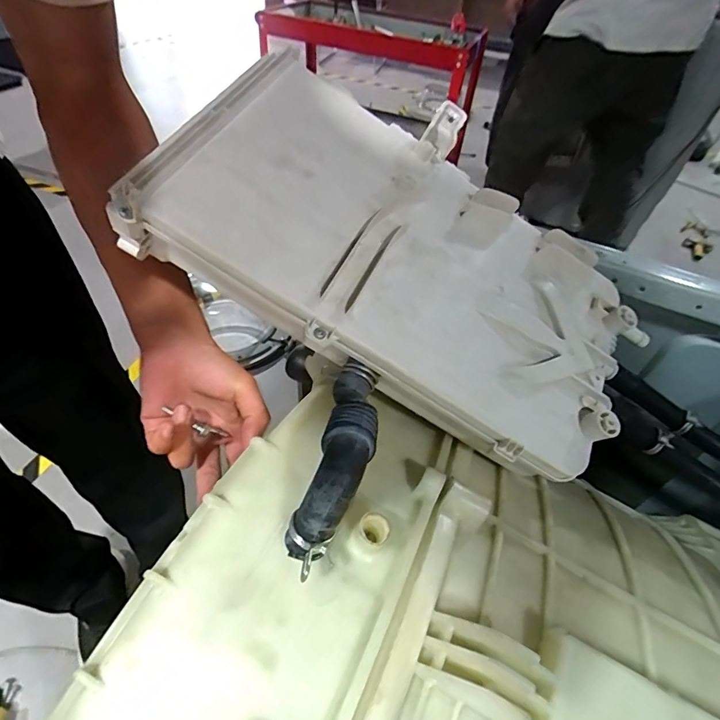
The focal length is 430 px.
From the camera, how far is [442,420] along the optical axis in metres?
0.267

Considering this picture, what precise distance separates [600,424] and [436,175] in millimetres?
194

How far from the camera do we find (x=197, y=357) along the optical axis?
332 millimetres

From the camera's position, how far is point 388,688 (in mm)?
178

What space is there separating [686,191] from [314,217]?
2774mm

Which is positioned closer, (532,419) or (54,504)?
(532,419)

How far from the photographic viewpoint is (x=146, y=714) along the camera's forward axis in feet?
0.560

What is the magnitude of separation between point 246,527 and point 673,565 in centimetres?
27.8

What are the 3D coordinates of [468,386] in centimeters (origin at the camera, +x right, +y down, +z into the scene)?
(6.1, 1.5, 24.3)

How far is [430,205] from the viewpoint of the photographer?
11.30 inches

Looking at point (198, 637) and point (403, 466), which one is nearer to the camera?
point (198, 637)

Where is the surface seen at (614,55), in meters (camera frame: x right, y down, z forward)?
(0.609, -0.729, 1.039)

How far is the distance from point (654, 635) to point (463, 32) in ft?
5.163

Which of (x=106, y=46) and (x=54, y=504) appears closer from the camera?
(x=106, y=46)

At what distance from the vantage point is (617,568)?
0.254 m

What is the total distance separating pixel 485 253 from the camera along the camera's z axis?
0.930ft

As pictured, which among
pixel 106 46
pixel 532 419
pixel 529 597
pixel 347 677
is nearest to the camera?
pixel 347 677

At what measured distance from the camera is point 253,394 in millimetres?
331

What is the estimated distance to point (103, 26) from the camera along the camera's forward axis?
281 millimetres

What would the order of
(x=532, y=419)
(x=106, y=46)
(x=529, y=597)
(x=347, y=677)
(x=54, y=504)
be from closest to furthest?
(x=347, y=677), (x=529, y=597), (x=532, y=419), (x=106, y=46), (x=54, y=504)

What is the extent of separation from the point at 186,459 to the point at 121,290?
0.468ft

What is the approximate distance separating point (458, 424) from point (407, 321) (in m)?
0.069

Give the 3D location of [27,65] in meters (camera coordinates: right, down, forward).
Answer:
(-0.230, -0.203, 0.300)
